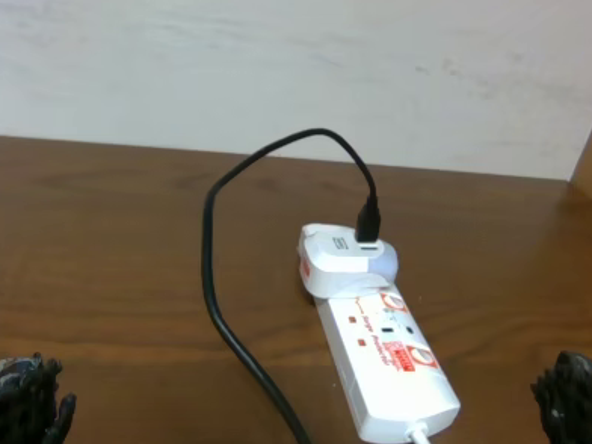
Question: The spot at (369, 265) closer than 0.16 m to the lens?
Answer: No

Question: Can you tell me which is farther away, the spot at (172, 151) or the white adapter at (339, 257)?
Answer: The spot at (172, 151), it's more distant.

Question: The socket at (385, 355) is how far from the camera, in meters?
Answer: That's 0.312 m.

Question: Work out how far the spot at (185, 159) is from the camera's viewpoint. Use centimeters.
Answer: Approximately 57.9 cm.

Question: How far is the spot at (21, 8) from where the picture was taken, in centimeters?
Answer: The spot at (21, 8) sits about 49.6 cm away.

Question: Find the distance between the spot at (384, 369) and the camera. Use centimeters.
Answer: 30.2 cm or so.

